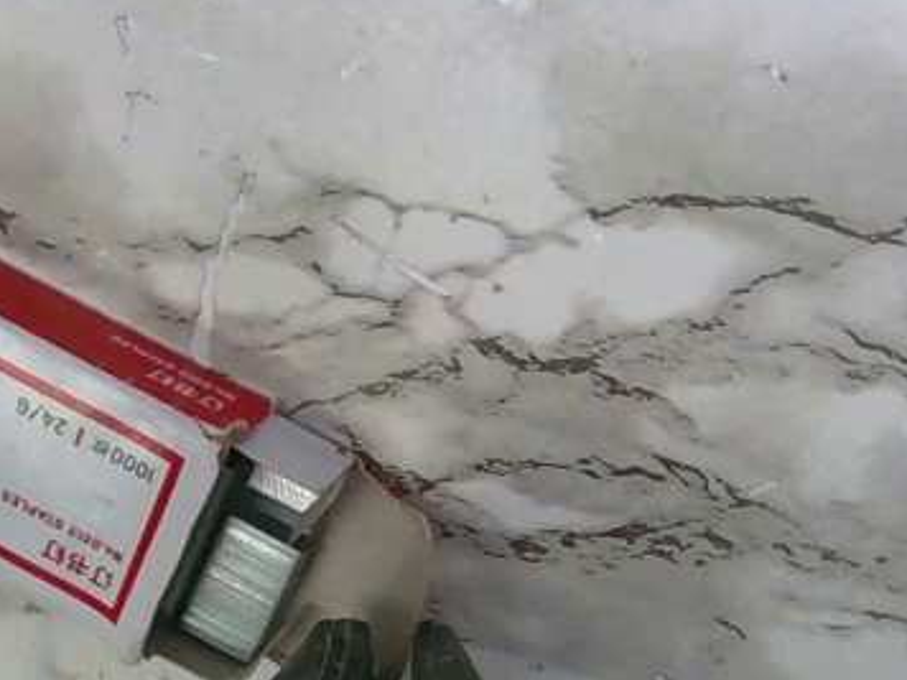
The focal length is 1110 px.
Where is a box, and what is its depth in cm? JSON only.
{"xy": [6, 421], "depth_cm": 14.5}
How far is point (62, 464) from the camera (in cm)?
14.6
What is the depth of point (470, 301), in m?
0.14
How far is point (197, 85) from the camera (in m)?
0.14
